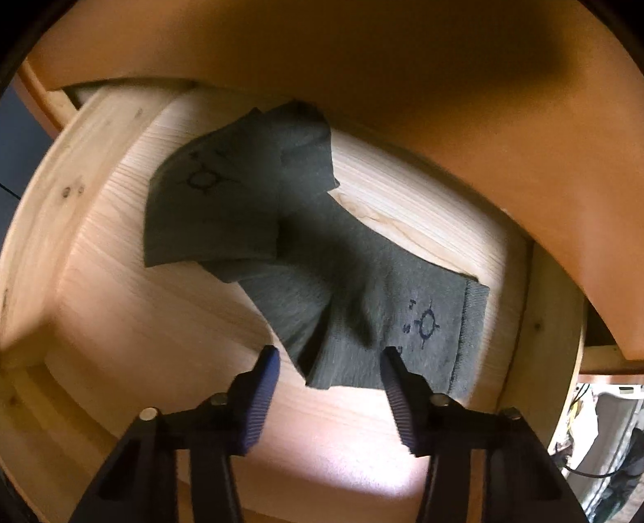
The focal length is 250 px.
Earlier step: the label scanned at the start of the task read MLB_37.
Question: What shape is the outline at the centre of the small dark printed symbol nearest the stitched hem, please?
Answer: Round, like a ring

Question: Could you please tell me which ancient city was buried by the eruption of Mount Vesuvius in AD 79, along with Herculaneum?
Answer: The city of Pompeii was buried by that eruption.

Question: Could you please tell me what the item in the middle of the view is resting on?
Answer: The bottom of a wooden drawer

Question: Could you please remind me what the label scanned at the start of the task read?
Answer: The label read MLB_37.

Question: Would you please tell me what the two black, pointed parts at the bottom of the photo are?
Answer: They are the fingers of the gripper.

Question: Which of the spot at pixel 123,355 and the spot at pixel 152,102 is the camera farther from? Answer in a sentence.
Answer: It would be the spot at pixel 152,102.

